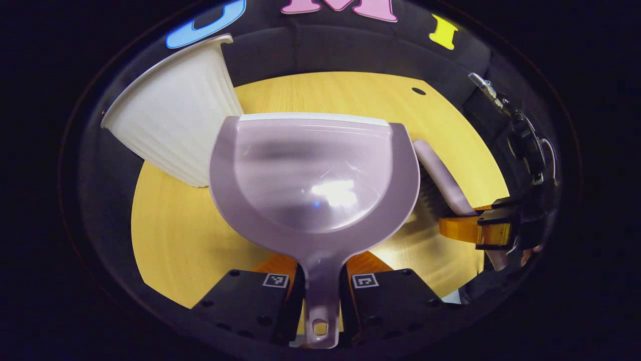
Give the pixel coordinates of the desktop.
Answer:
[175,236]

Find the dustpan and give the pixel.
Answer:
(313, 175)

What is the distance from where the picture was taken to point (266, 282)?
0.221 feet

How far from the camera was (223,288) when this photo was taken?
0.054 meters

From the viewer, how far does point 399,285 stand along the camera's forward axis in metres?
0.060

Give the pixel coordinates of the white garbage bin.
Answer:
(171, 120)

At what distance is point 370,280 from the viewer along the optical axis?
69mm

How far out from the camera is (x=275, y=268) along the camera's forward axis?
0.292ft

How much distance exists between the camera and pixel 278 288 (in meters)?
0.063
